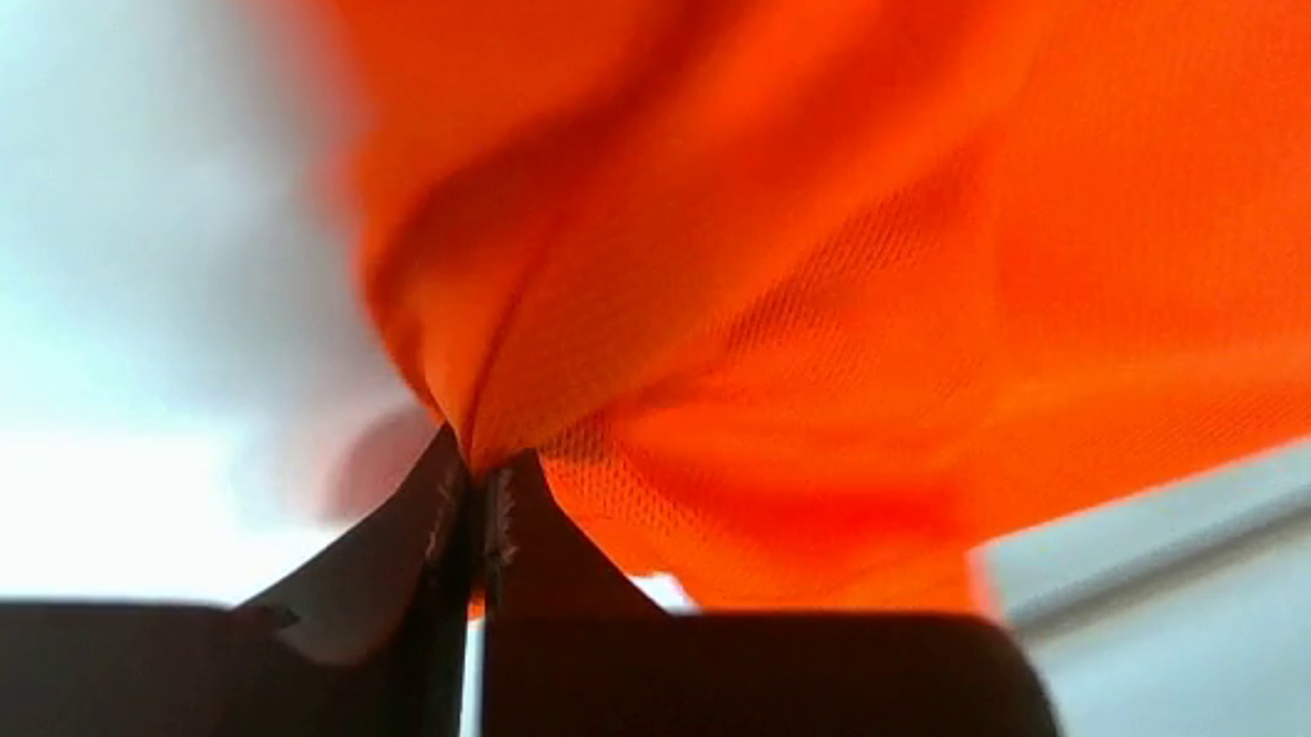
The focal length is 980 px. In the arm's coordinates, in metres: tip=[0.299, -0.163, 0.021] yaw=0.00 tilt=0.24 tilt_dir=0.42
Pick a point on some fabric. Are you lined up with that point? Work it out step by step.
Fabric: pixel (834, 179)
Going straight down, the gripper lands at: (472, 372)
Error right in the image ≈ 0.052 m
Error up in the image ≈ 0.035 m
Image right, in the arm's axes = (cos(yaw), sin(yaw)) = (cos(0.00), sin(0.00)) = (1.000, 0.000)
Image up, in the arm's axes = (-sin(yaw), cos(yaw)) = (0.000, 1.000)
Move = error right × image right + error up × image up = 0.052 × (1.000, 0.000) + 0.035 × (0.000, 1.000) = (0.052, 0.035) m
Goal = tip + move = (0.299, -0.163) + (0.052, 0.035) = (0.351, -0.128) m
Length of the move = √(0.052² + 0.035²) = 0.063 m
Lined up (within 0.02 m)? 0.063 ≥ 0.02, so no
